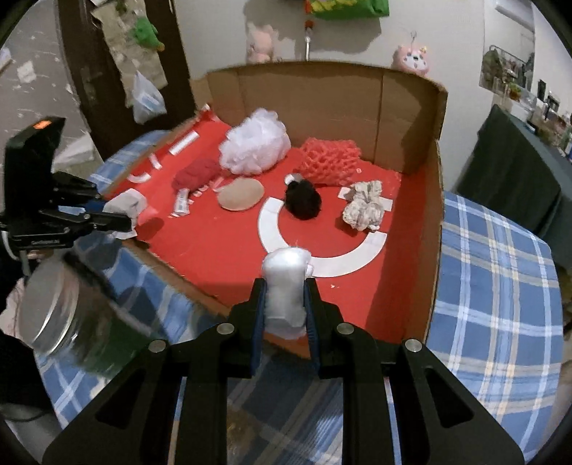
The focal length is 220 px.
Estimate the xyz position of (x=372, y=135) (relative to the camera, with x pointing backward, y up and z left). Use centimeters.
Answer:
(-26.0, 12.6, -11.4)

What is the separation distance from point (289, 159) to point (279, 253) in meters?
0.225

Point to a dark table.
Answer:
(510, 178)

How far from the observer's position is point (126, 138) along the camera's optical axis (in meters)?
1.013

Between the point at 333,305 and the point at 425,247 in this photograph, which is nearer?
the point at 333,305

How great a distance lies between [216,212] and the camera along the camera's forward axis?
10.04 inches

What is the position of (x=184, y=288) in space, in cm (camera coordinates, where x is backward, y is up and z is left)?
(-15.9, -4.4, 7.9)

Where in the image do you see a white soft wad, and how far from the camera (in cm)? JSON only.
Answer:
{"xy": [286, 280], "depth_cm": 11.3}

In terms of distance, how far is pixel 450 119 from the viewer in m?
0.749

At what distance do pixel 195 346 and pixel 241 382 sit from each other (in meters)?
0.104

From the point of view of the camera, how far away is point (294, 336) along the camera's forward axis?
110mm

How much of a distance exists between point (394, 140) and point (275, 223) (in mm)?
185

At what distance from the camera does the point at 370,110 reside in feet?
0.773

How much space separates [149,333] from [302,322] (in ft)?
0.529

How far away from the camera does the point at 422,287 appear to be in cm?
12.1

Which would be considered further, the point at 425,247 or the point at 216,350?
the point at 425,247

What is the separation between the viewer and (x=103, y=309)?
97mm

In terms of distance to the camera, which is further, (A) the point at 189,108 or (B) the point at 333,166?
(A) the point at 189,108

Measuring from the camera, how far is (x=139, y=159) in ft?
0.846
